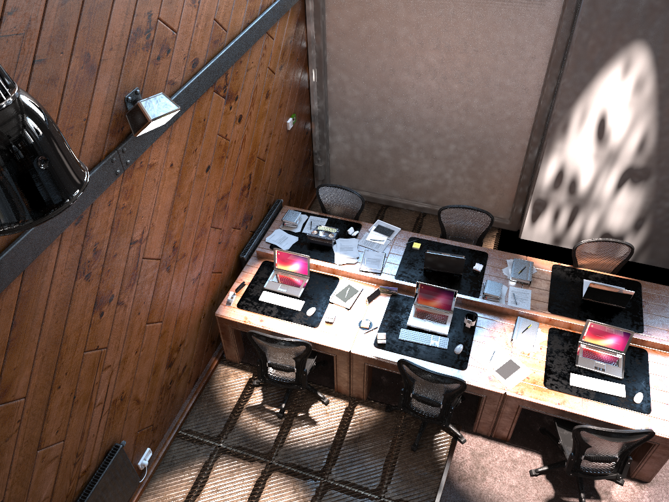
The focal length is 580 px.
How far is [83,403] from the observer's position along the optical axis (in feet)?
13.3

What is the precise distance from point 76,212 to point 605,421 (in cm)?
424

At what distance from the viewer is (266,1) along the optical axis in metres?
5.42

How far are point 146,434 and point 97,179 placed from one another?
248 cm

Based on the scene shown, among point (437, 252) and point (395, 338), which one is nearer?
point (395, 338)

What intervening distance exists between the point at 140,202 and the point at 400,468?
319 centimetres

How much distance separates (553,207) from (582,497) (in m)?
3.17

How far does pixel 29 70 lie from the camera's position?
3015mm

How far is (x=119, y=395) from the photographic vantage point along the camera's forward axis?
4.49 metres

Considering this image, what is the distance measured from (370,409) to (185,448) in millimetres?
1768

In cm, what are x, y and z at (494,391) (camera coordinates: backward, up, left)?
(-489, -118, -136)

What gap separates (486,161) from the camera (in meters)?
6.96

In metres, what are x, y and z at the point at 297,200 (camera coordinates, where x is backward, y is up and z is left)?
(-7.47, 0.64, 0.48)

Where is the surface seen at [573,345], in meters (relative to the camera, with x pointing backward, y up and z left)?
(-5.20, -0.85, -2.14)

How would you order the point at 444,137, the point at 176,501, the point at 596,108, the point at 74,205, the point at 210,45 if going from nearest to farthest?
the point at 74,205 < the point at 210,45 < the point at 176,501 < the point at 596,108 < the point at 444,137

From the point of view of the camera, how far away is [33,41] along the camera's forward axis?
3.00 m

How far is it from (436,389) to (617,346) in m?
1.69

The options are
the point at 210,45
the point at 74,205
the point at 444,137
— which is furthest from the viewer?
the point at 444,137

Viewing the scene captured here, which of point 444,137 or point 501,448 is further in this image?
point 444,137

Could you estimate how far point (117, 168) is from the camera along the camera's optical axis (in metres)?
3.79

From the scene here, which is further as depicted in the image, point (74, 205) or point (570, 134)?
point (570, 134)

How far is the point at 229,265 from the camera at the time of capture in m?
5.91

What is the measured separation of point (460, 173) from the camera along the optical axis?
7.19m
